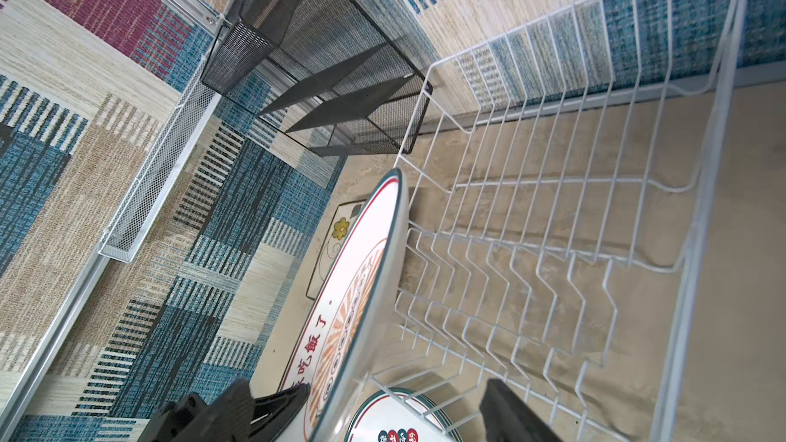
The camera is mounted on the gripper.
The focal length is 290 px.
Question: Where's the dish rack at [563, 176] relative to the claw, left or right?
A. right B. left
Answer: A

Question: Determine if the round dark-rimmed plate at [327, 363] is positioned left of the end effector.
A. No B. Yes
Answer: B

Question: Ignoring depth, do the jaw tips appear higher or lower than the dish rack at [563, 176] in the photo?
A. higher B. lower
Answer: B

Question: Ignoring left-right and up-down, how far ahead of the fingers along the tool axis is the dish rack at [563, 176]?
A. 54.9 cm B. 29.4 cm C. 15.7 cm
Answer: B

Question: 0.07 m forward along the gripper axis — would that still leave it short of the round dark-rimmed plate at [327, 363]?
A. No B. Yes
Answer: B

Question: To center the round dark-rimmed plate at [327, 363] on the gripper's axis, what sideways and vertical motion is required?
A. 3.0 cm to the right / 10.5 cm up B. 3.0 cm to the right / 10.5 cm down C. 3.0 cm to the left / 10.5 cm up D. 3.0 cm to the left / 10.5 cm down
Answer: D

